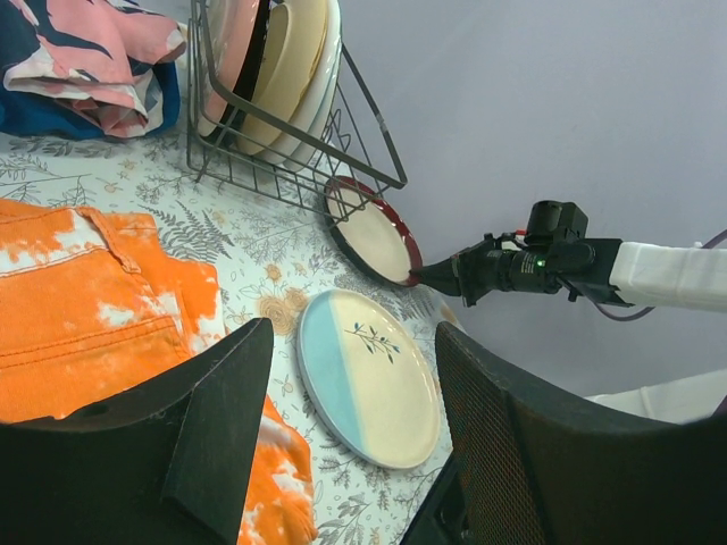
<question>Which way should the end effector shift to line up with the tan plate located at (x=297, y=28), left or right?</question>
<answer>Left, judging by the image.</answer>
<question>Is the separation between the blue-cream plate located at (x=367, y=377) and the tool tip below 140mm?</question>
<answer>No.</answer>
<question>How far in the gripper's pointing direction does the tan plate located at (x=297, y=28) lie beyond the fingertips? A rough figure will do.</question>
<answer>Close to 406mm.</answer>
